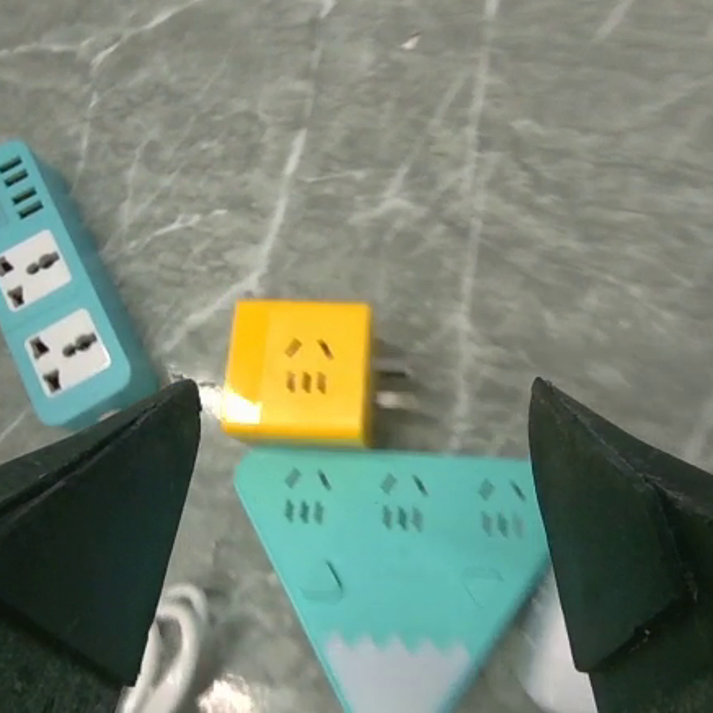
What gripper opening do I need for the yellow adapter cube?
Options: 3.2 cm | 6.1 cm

6.1 cm

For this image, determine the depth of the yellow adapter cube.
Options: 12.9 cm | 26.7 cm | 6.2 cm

26.7 cm

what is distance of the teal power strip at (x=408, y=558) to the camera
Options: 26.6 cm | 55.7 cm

26.6 cm

